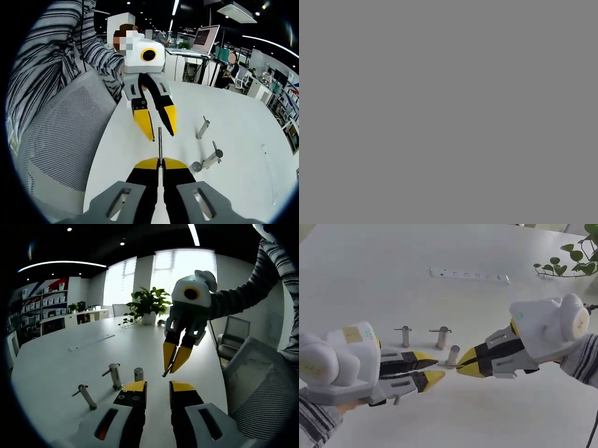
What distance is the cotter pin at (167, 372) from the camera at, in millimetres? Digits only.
152
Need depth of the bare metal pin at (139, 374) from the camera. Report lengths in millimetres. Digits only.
182
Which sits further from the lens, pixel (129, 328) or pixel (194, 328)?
pixel (129, 328)
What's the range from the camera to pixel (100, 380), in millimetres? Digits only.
219
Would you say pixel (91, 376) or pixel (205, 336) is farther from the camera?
pixel (205, 336)
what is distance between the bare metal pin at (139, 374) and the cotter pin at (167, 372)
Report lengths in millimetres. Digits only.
61
